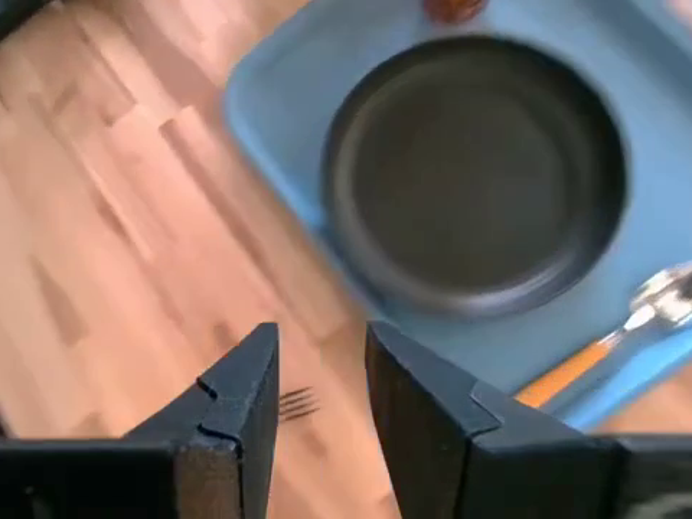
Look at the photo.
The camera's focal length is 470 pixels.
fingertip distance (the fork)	34.7 centimetres.
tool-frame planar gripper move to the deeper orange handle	Right by 20.9 centimetres; down by 18.3 centimetres.
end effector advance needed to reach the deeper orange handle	23.4 centimetres.
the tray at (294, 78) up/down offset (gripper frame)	Up by 6.3 centimetres.
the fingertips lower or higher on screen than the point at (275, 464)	Higher.
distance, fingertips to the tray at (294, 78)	41.3 centimetres.
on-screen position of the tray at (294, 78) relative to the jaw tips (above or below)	Above.
